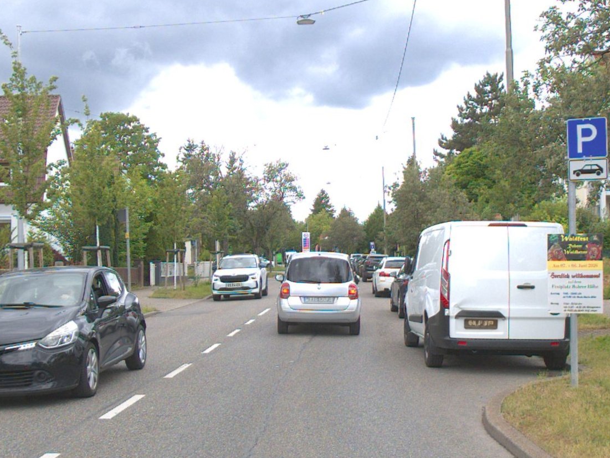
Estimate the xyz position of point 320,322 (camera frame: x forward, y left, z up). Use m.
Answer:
(16.79, -0.29, -1.69)

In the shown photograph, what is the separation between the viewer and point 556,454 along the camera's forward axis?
21.5 feet

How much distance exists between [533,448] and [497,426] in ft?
3.30

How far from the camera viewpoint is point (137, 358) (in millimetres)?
12511

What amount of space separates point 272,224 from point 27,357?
6210cm

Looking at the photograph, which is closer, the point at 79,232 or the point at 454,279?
the point at 454,279

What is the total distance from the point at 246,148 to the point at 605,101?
4389cm

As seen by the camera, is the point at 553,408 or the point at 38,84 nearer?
the point at 553,408

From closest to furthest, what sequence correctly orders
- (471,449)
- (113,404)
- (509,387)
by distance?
(471,449) < (113,404) < (509,387)

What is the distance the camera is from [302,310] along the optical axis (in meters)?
16.8

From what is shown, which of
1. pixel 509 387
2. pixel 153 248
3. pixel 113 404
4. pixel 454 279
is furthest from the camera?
pixel 153 248

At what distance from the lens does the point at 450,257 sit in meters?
12.0

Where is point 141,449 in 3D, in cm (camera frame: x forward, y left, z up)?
(710, 130, -168)

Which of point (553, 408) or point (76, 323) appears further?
point (76, 323)

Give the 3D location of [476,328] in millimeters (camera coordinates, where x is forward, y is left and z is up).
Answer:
(11828, -2272, -1259)

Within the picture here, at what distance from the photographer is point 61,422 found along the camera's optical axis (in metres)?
8.50

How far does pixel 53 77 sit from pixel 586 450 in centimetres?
1640

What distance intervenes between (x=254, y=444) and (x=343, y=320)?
31.3 ft

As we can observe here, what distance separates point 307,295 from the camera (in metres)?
16.8

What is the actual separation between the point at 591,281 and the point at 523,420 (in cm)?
2710

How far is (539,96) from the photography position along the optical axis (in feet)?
60.4

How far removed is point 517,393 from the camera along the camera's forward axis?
947 cm

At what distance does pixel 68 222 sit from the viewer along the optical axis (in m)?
39.6
